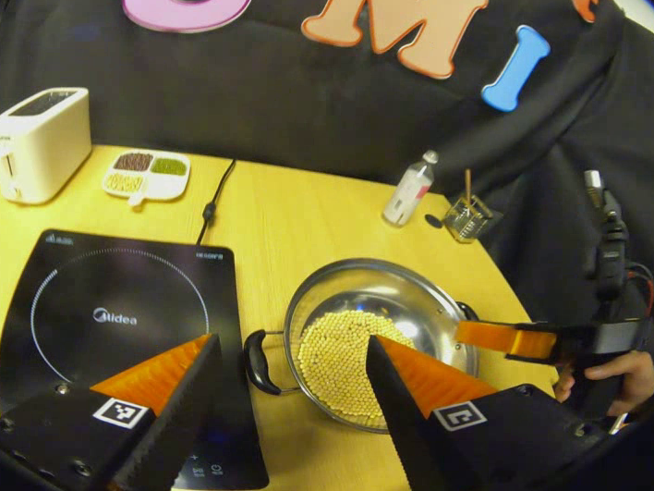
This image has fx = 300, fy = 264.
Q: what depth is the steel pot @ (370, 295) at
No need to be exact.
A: Maybe 40 centimeters.
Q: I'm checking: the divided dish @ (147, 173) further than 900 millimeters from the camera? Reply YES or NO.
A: NO.
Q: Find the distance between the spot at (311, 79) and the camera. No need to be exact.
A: It's 48 centimeters away.
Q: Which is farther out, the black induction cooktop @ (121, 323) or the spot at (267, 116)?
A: The spot at (267, 116) is the farther one.
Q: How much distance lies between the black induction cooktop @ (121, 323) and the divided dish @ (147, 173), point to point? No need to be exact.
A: It's about 36 centimeters.
